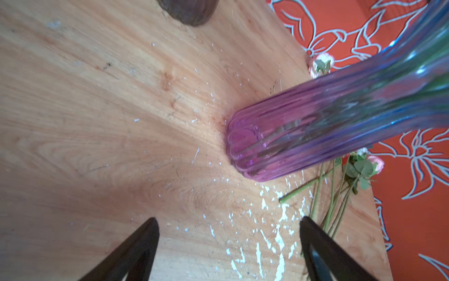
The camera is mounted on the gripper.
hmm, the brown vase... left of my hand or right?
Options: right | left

left

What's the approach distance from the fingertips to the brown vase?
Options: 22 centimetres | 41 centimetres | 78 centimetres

22 centimetres

